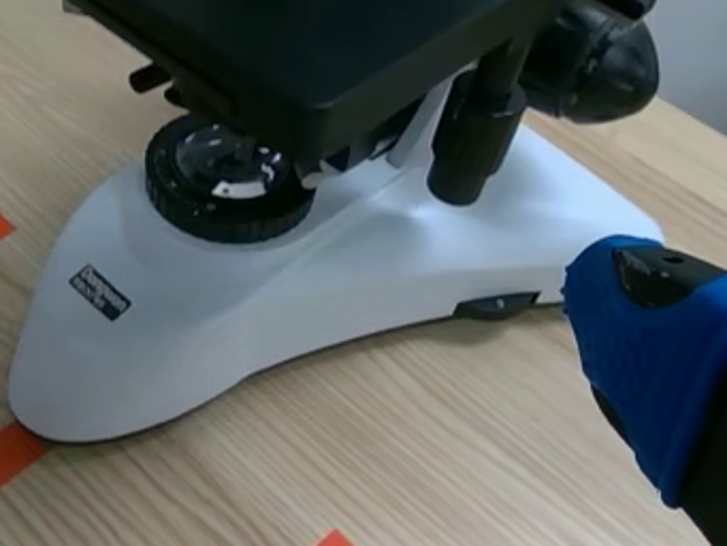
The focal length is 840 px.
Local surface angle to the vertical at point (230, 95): 2°
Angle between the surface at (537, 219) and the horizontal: 39°
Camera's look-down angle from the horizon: 46°
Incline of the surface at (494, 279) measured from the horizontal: 86°
